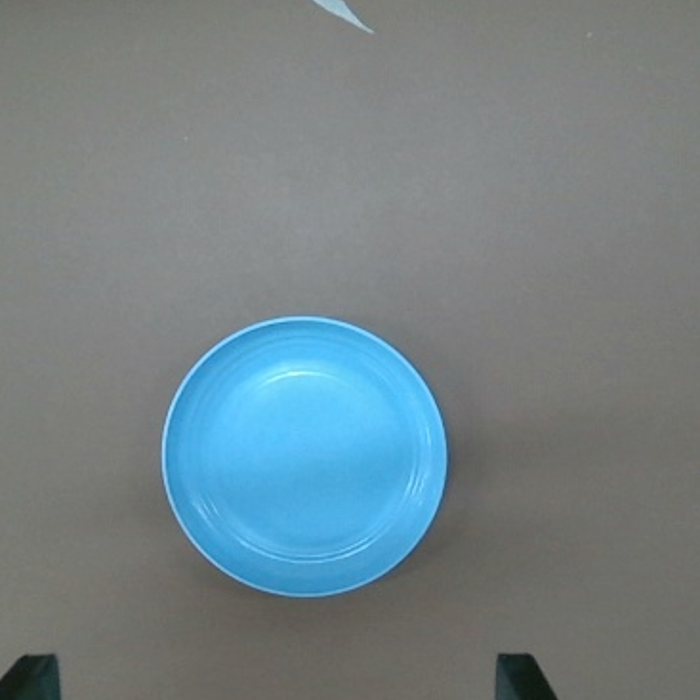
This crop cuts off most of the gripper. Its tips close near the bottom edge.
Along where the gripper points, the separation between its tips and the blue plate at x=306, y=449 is 0.37 metres.
